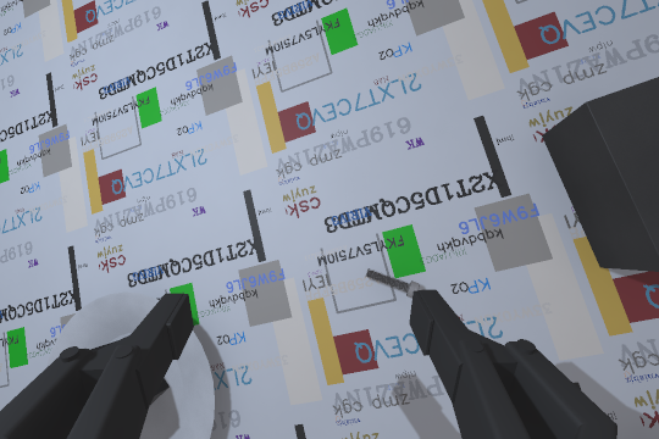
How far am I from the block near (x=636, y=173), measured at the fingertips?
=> approximately 20 centimeters
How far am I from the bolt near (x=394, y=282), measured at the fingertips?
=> approximately 14 centimeters
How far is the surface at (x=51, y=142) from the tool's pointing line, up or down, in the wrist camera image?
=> up by 3 centimeters
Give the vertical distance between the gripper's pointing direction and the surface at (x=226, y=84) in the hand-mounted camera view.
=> up by 9 centimeters
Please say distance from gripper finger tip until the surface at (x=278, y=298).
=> approximately 15 centimeters
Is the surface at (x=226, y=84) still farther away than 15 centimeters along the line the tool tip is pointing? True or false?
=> true
